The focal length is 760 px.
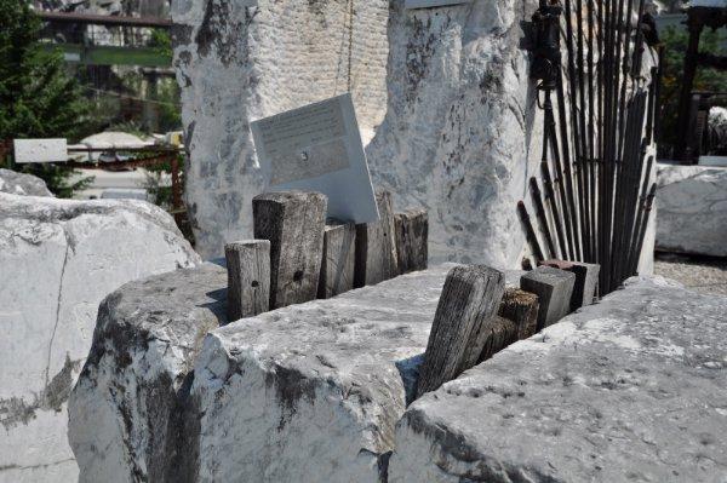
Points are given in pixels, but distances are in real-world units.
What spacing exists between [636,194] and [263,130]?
12.1 feet

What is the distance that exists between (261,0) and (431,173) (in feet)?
5.04

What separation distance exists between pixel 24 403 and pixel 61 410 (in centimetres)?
13

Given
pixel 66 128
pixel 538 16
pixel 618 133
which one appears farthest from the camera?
pixel 66 128

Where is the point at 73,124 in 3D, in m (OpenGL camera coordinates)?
(-4.05, 1.64, -10.63)

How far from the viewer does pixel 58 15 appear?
67.7 feet

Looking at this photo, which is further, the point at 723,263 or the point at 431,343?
the point at 723,263

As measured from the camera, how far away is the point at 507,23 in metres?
3.85

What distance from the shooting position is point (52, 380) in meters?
2.82

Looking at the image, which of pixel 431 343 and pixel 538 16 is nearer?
pixel 431 343

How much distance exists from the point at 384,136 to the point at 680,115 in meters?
6.63

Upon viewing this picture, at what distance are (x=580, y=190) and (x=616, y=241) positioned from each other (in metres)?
0.55

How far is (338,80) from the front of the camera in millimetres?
5277

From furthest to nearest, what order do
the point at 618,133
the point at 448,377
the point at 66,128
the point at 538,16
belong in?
1. the point at 66,128
2. the point at 618,133
3. the point at 538,16
4. the point at 448,377

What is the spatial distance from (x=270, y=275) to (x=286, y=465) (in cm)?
51

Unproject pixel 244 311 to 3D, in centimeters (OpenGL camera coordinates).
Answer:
(-28, -17, -179)

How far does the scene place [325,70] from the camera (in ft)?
16.9

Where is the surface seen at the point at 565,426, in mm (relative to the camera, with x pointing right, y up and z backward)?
(317, -291, -1197)

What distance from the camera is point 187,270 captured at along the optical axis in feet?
7.22

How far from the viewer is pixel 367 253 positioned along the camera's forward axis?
2.07 meters

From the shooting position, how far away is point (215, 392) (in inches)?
62.3

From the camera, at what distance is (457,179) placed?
403cm

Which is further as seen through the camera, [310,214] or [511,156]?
[511,156]
